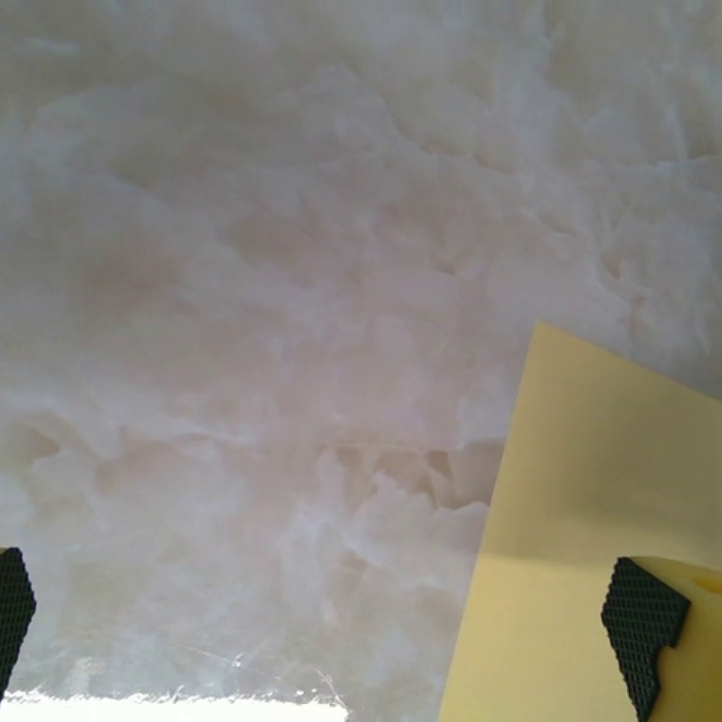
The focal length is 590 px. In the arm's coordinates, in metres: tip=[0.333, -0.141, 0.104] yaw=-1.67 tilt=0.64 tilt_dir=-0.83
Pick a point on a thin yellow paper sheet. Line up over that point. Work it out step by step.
Thin yellow paper sheet: at (626, 465)
Going straight down, the gripper lands at: (179, 483)
Offset right in the picture ≈ 0.192 m
Offset up in the picture ≈ -0.007 m (measured in the arm's xy plane; from this camera angle, the point appears above the landing spot)
Picture right, in the arm's axes = (cos(yaw), sin(yaw)) = (cos(-1.67), sin(-1.67)) = (-0.099, -0.995)
Picture up, in the arm's axes = (-sin(yaw), cos(yaw)) = (0.995, -0.099)
Move = offset right * picture right + offset up * picture up = 0.192 * (-0.099, -0.995) + (-0.007) * (0.995, -0.099) = (-0.026, -0.190) m
New position = tip + move = (0.333, -0.141) + (-0.026, -0.190) = (0.307, -0.331) m
Length of the move = sqrt((-0.026)^2 + (-0.190)^2) = 0.192 m
Lined up already (within 0.02 m)? 0.192 >= 0.02, so no
